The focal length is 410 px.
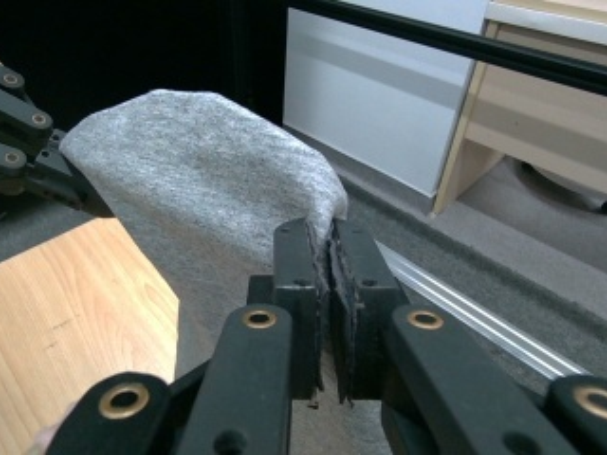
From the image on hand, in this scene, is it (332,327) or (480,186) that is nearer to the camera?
(332,327)

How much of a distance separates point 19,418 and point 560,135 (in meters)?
1.293

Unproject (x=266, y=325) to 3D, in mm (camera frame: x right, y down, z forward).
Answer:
(-6, 16, 67)

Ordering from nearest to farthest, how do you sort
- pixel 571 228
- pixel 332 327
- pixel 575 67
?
1. pixel 332 327
2. pixel 575 67
3. pixel 571 228

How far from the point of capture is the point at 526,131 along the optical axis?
1.191m

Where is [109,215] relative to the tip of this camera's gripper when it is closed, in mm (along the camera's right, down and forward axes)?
(-91, -12, 69)

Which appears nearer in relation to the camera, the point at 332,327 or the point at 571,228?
the point at 332,327

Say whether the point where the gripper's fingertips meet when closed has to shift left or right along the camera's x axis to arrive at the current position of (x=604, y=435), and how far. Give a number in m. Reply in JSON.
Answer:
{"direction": "right", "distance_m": 0.031}

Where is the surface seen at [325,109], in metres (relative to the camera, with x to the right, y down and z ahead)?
(0.085, -0.477, 1.662)

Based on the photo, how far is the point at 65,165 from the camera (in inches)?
6.50

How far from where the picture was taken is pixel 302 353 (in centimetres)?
7.9

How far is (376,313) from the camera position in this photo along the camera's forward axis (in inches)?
3.02

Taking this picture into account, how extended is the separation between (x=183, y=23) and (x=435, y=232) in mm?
1088

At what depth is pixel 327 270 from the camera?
0.100 metres

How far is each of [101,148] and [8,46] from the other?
1.197 meters

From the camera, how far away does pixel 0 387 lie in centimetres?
38.7

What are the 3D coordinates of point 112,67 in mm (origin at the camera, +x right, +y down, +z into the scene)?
(-590, -496, 1240)

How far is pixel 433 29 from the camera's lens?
90.0 centimetres

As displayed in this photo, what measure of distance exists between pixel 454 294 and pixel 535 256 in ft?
1.162

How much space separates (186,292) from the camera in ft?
0.541

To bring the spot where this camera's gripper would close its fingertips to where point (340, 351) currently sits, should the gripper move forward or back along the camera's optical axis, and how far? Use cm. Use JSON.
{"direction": "back", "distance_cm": 2.8}

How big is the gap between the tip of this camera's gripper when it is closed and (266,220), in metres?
0.019

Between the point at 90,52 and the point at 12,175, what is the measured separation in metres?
1.239

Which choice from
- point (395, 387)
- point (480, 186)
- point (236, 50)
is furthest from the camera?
point (480, 186)

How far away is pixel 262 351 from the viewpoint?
0.060 m

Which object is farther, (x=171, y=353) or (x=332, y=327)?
(x=171, y=353)

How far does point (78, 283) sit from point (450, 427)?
1.732 feet
